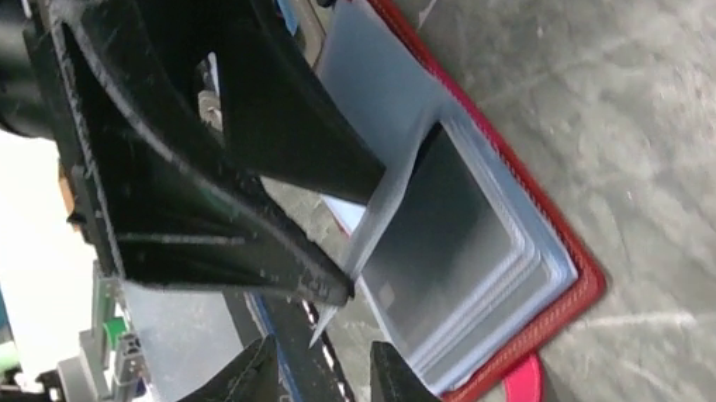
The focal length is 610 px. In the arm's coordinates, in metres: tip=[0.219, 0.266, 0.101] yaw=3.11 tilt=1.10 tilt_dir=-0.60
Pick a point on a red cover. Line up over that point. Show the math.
Red cover: pixel (588, 288)
Spot straight below the gripper: (557, 285)
Offset right in the image: about 0.008 m
Offset up in the image: about 0.001 m
Image right, in the arm's axes = (cos(yaw), sin(yaw)) = (cos(3.11), sin(3.11)) = (-1.000, 0.032)
Image up, in the arm's axes = (-sin(yaw), cos(yaw)) = (-0.032, -1.000)
Move = offset right * image right + offset up * image up = 0.008 * (-1.000, 0.032) + 0.001 * (-0.032, -1.000) = (-0.008, -0.001) m
New position = tip + move = (0.219, 0.266) + (-0.008, -0.001) = (0.211, 0.265) m
Distance to move = sqrt((-0.008)^2 + (-0.001)^2) = 0.008 m
Lined up before moving (within 0.02 m)? 0.008 < 0.02, so yes
